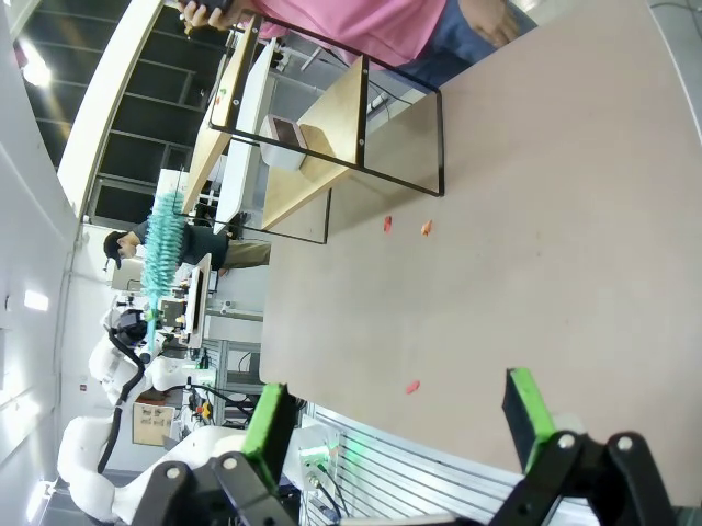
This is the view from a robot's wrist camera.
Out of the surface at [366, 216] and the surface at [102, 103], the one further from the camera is the surface at [102, 103].
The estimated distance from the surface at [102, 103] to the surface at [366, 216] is 409 cm.
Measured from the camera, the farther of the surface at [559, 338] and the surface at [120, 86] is the surface at [120, 86].
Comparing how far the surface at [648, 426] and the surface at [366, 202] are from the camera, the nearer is the surface at [648, 426].
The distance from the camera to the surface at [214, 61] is 401 cm.
